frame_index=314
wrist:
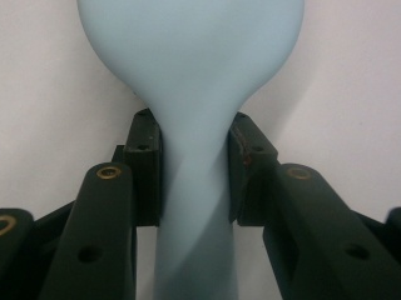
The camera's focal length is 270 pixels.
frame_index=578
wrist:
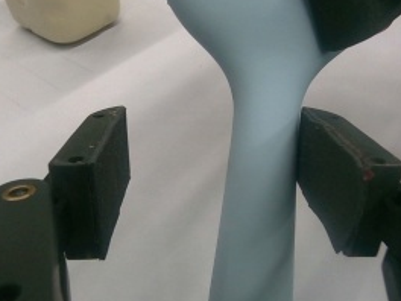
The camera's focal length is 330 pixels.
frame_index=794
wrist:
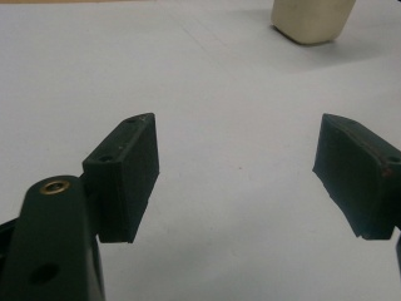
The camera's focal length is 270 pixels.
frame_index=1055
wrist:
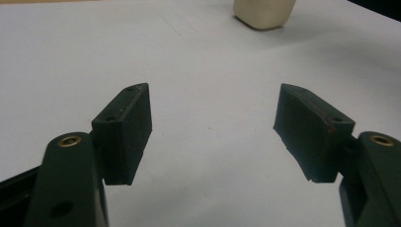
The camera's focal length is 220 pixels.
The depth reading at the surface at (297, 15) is 17 in.
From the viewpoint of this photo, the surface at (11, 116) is 7 in away.
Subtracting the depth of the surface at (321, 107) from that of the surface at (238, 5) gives 11 in.
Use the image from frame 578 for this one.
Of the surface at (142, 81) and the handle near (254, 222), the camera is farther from the surface at (142, 81).
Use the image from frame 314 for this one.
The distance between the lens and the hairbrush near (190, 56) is 3 in.
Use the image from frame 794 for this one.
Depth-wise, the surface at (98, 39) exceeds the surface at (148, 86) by 2 in.
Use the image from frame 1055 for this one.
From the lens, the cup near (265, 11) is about 13 in away.
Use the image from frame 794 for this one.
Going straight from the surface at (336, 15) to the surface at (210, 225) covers 12 in.
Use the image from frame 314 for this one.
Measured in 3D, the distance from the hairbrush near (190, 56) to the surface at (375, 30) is 4 in.
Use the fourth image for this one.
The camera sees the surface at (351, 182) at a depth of 3 in.
